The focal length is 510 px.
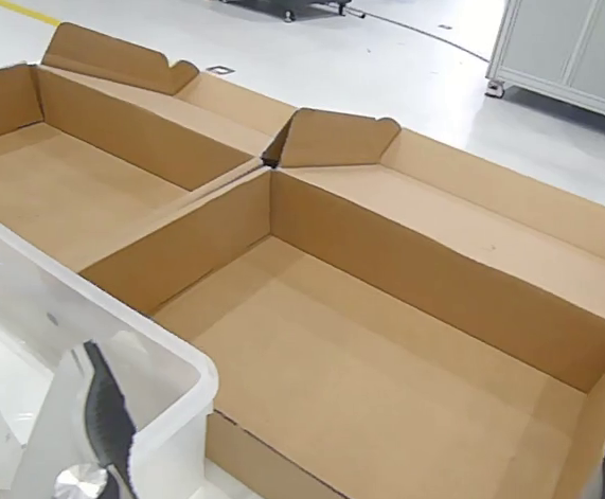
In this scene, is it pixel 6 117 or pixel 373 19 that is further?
pixel 373 19

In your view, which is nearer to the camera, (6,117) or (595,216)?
(595,216)

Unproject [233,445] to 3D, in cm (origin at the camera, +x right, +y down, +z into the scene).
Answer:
(-3.8, 10.2, 26.5)

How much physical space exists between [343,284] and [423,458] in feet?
0.566

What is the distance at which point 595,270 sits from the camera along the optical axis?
43.5 cm

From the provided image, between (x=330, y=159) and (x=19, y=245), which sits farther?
(x=330, y=159)

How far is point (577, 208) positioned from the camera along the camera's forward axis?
1.712ft

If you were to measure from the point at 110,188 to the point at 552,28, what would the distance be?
8.220ft

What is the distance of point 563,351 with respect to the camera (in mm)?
349

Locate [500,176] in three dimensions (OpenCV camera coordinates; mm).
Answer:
(221, -86, 565)

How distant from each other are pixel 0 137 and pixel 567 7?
8.215 ft

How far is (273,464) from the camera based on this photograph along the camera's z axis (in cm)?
25.0

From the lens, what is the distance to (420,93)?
8.720ft

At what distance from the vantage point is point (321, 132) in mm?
495

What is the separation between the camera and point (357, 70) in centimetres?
286.0

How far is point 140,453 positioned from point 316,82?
2.588m

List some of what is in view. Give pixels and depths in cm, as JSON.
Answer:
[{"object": "cardboard boxes", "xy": [360, 363], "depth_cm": 36.7}]

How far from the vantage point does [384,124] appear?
0.598 m
